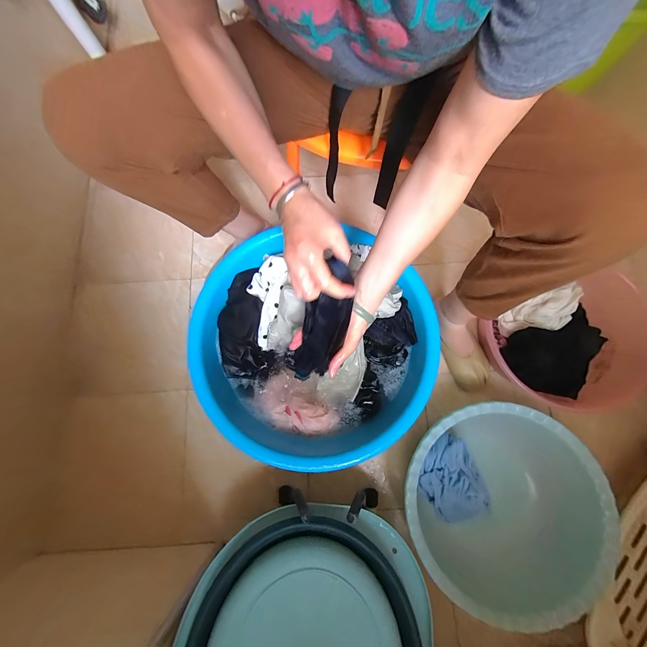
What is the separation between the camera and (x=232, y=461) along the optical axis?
0.666 meters

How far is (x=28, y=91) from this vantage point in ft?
2.236

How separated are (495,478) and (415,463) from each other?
23.7 centimetres

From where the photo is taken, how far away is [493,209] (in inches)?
13.75

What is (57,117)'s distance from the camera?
30.8cm

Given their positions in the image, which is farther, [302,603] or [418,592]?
[418,592]

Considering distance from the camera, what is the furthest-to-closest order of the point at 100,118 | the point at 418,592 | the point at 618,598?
the point at 618,598 → the point at 418,592 → the point at 100,118

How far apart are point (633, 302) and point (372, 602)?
83.0 cm

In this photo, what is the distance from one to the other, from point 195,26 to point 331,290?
287 millimetres

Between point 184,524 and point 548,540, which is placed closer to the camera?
point 548,540

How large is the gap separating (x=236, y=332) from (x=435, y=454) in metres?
0.497

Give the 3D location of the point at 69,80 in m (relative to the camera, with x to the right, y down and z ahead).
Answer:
(-0.289, -0.276, 0.309)

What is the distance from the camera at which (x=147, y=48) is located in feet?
1.068

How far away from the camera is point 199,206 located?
0.472m

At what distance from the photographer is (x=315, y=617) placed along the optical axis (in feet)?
1.282

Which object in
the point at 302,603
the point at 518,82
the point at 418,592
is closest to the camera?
the point at 518,82

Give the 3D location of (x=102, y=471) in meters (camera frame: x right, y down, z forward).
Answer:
(-0.494, 0.330, 0.607)

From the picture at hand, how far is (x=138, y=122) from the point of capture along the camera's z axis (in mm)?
347

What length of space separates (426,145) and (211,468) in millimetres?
765

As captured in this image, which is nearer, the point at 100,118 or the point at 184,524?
the point at 100,118

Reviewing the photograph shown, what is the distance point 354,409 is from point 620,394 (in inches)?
22.10

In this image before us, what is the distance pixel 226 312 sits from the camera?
596mm

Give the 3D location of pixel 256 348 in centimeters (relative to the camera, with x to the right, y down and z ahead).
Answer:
(-15.0, 5.5, 60.5)
